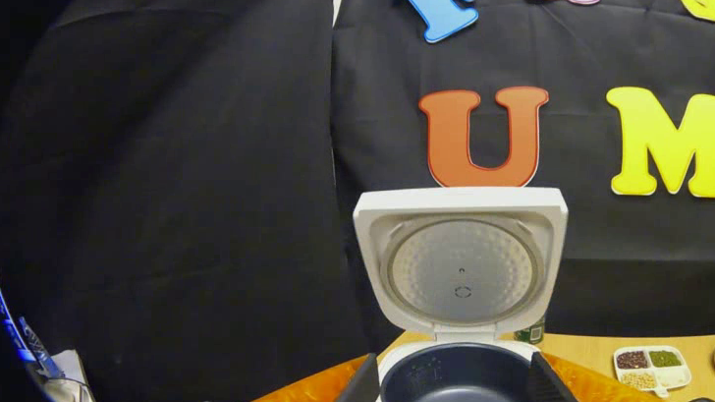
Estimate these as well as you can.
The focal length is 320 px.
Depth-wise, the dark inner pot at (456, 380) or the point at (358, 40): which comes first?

the dark inner pot at (456, 380)

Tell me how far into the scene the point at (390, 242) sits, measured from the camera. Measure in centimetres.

approx. 31.6cm

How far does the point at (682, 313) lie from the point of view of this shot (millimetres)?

approx. 393mm

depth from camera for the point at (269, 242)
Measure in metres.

approx. 0.735m

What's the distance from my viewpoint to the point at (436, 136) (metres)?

approx. 0.738m

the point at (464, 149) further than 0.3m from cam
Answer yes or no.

yes

